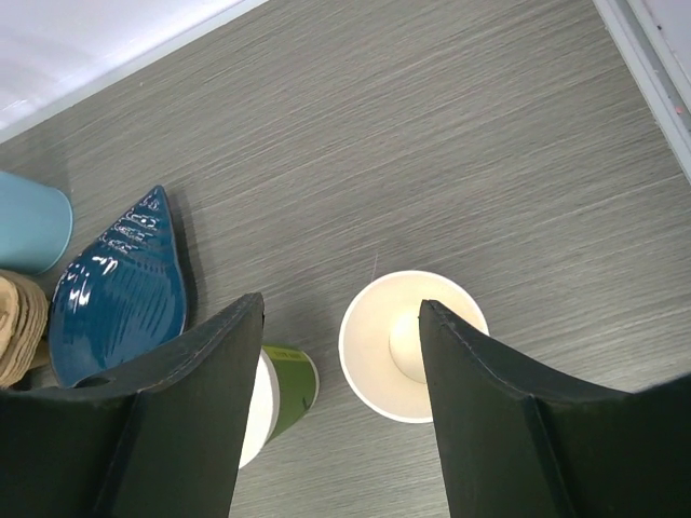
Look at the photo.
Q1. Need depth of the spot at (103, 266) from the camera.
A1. Its depth is about 41.5 cm.

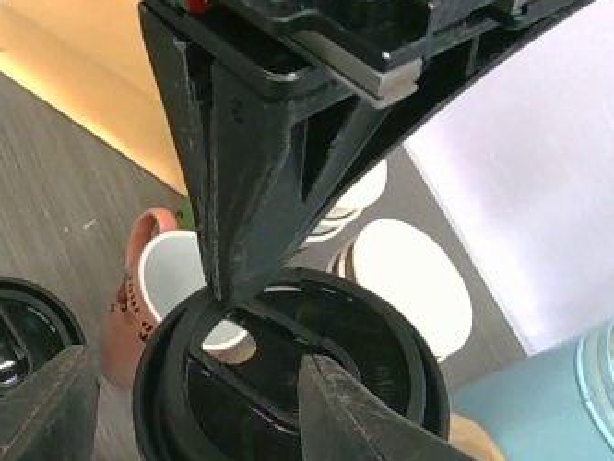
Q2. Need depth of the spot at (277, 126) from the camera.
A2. Its depth is about 14.0 cm.

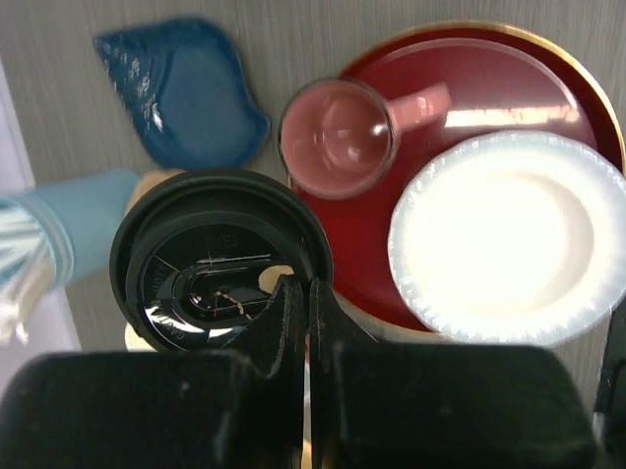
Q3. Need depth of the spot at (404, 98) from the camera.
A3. Its depth is about 27.1 cm.

